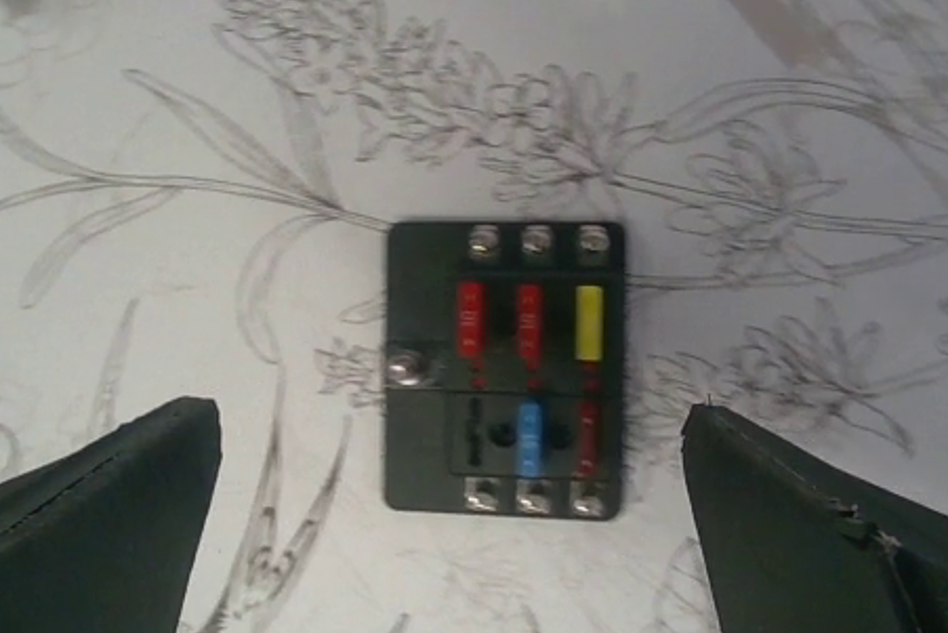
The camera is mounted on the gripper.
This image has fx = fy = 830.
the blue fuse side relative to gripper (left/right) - right
